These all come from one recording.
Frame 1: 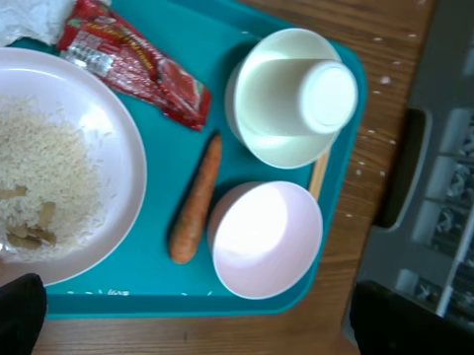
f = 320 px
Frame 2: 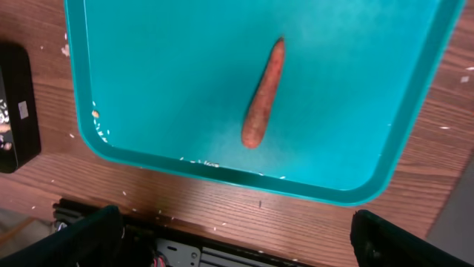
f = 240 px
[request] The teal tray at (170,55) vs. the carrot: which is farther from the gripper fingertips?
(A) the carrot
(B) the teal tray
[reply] (B) the teal tray
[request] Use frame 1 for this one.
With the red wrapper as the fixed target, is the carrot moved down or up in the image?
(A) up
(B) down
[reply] (A) up
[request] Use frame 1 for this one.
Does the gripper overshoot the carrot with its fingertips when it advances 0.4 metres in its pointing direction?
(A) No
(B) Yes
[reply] (B) Yes
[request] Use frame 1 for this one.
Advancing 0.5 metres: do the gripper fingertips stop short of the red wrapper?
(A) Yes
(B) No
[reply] (B) No
